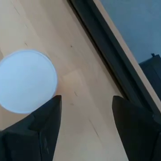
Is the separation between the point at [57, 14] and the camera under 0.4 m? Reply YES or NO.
YES
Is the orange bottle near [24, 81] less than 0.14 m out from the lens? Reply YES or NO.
YES
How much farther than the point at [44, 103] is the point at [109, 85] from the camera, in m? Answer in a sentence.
The difference in camera distance, the point at [109, 85] minus the point at [44, 103], is 0.08 m.
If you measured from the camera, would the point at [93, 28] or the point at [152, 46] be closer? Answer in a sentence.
Comparing the point at [93, 28] with the point at [152, 46], the nearer to the camera is the point at [93, 28].
